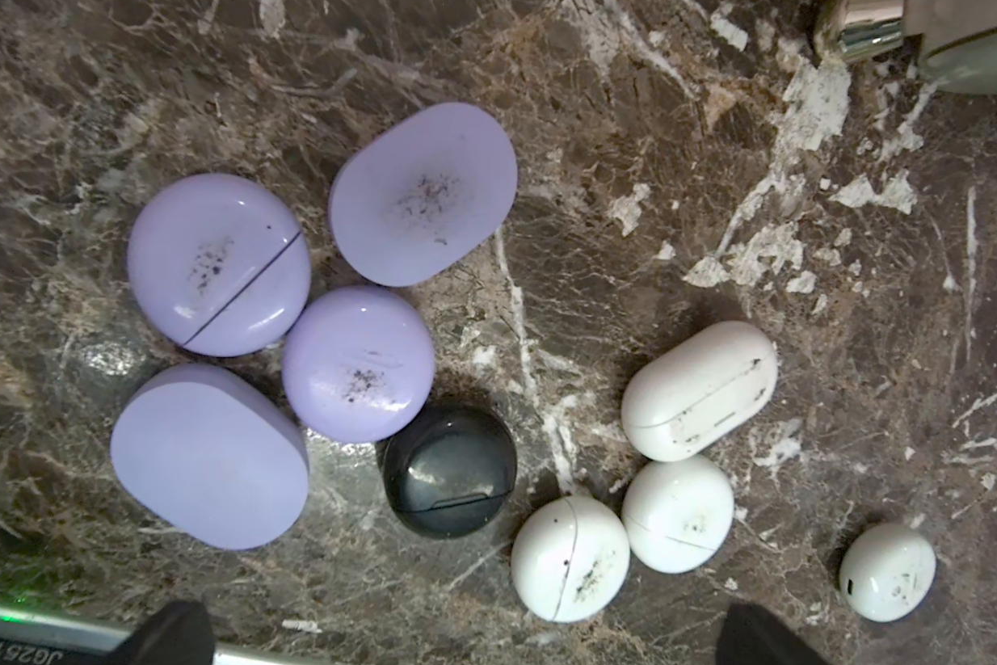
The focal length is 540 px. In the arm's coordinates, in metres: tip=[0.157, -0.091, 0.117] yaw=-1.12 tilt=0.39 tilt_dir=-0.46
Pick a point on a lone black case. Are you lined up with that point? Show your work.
Lone black case: at (448, 470)
Going straight down, the gripper lands at: (379, 427)
Gap right in the picture ≈ 0.022 m
Gap up in the picture ≈ -0.018 m
Picture right, in the arm's axes = (cos(yaw), sin(yaw)) = (cos(-1.12), sin(-1.12)) = (0.436, -0.900)
Picture up, in the arm's axes = (-sin(yaw), cos(yaw)) = (0.900, 0.436)
Move = gap right × picture right + gap up × picture up = 0.022 × (0.436, -0.900) + (-0.018) × (0.900, 0.436) = (-0.007, -0.028) m
Goal = tip + move = (0.157, -0.091) + (-0.007, -0.028) = (0.150, -0.119) m
Length of the move = √((-0.007)² + (-0.028)²) = 0.029 m
Lined up (within 0.02 m)? 0.029 ≥ 0.02, so no
